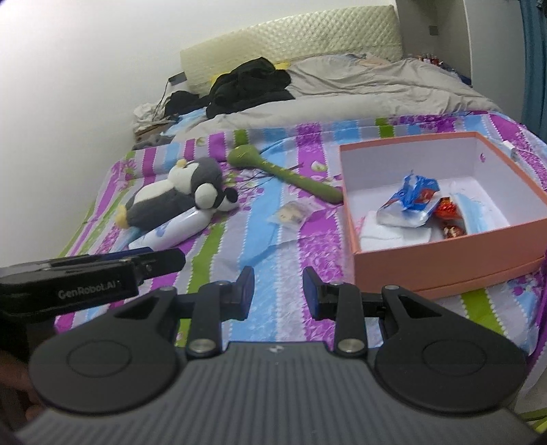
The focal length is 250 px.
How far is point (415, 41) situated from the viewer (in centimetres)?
155.0

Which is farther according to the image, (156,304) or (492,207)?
(492,207)

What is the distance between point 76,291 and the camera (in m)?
0.09

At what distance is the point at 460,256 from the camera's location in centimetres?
24.8

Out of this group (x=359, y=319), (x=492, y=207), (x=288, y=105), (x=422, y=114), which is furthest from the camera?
(x=288, y=105)

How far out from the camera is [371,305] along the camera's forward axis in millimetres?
84

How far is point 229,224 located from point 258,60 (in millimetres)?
1049

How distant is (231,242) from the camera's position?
52.9 centimetres

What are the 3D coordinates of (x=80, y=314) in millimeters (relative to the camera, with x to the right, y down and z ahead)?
(-475, 248, 435)

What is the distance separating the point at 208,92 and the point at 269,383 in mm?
2235

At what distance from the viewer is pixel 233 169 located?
31.39 inches

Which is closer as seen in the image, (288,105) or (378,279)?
(378,279)

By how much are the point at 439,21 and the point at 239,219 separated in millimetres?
2301

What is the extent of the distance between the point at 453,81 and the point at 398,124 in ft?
1.91

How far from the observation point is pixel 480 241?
0.23 meters

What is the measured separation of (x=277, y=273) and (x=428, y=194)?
0.32 metres

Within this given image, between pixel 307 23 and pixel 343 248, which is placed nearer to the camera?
pixel 343 248

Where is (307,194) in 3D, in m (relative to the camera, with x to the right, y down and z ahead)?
(0.070, -0.040, 0.592)

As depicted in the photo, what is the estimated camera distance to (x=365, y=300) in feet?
0.28

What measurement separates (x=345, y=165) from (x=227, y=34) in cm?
183.3

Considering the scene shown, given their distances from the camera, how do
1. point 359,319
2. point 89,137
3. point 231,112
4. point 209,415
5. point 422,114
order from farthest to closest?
point 89,137 > point 231,112 > point 422,114 > point 359,319 > point 209,415

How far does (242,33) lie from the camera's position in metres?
1.65

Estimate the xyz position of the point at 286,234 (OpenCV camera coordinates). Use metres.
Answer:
(0.017, 0.045, 0.505)
